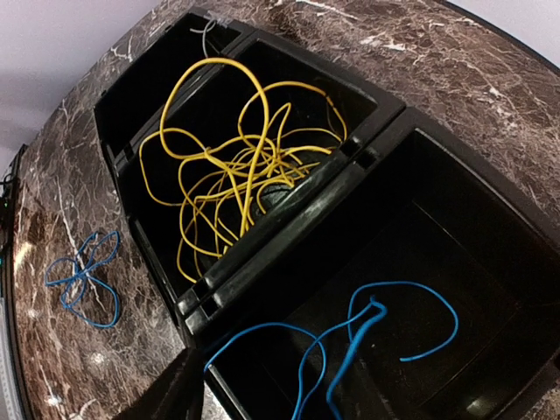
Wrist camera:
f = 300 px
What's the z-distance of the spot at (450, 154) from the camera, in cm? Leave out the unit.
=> 10.3
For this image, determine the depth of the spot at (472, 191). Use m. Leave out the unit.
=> 0.104
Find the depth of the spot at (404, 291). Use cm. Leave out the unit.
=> 16.1
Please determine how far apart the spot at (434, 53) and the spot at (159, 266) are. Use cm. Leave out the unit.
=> 27.5
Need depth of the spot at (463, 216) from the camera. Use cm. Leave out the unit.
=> 12.7
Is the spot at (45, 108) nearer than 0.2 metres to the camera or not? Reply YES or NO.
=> NO
